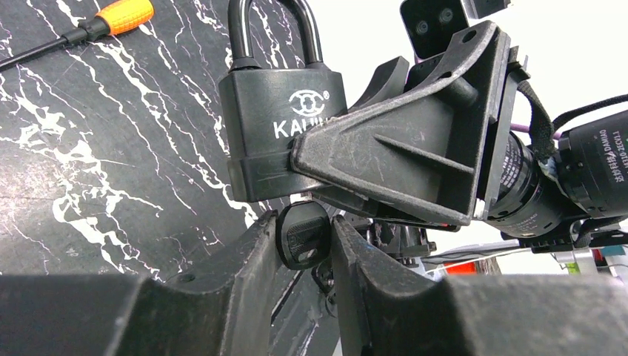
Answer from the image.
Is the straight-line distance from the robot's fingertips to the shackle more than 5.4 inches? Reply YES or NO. NO.
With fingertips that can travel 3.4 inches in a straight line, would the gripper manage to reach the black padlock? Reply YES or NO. YES.
